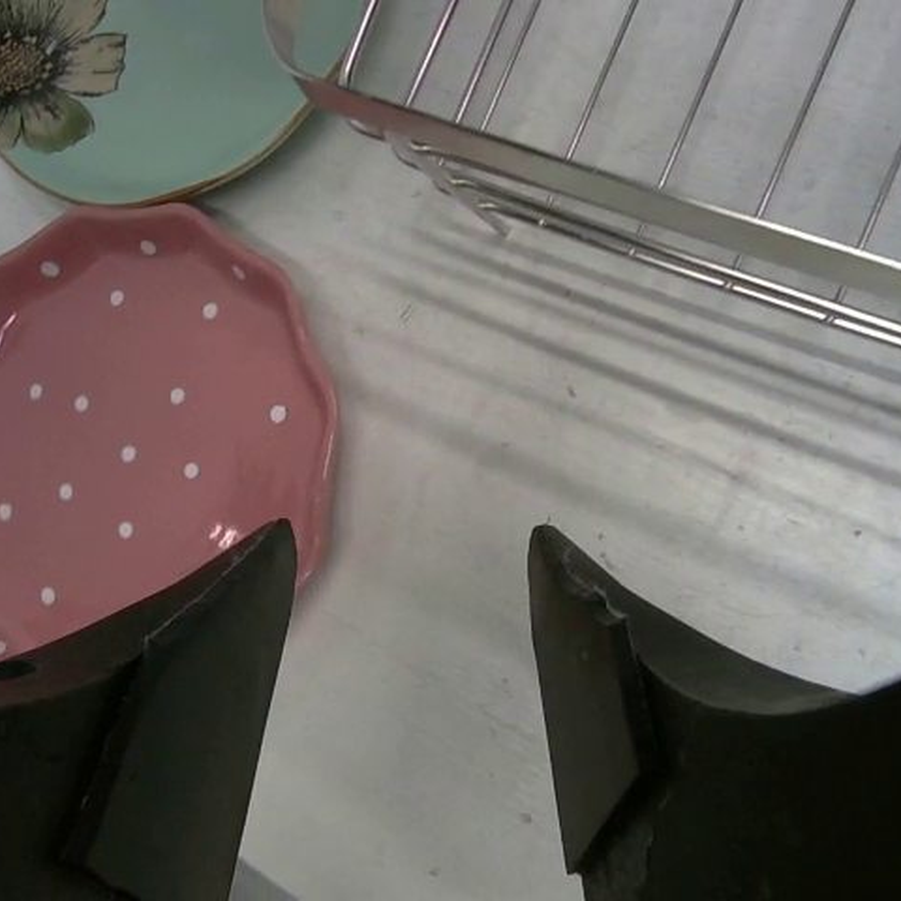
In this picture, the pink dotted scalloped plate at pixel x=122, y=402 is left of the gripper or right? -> Left
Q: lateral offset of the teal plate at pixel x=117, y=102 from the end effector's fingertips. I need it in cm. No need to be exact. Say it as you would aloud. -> Left by thirteen centimetres
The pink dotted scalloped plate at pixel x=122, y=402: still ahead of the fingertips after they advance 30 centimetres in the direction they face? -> No
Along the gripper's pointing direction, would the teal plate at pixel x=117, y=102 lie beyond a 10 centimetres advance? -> Yes
